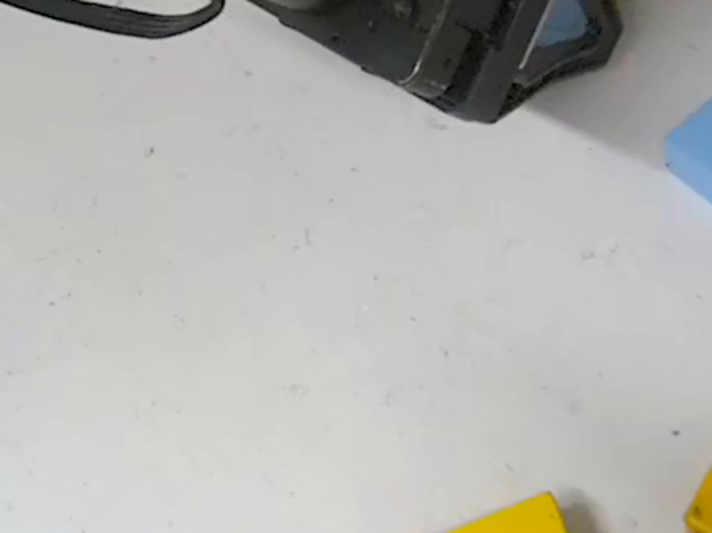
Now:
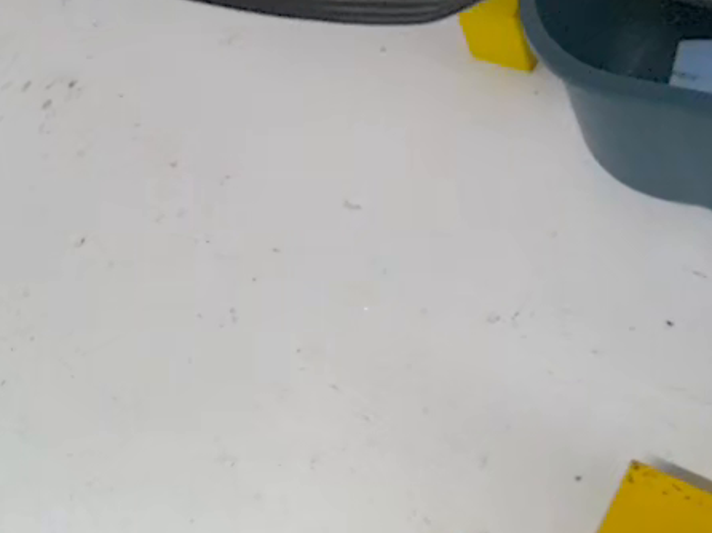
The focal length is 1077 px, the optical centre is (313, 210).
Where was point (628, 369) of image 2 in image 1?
out of view
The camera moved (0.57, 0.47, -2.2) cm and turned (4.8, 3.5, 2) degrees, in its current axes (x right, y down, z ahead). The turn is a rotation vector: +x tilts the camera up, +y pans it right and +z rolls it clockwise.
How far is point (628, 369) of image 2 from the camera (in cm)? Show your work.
In image 1: out of view, so can't triangulate
Estimated depth ≈ 32.3 cm
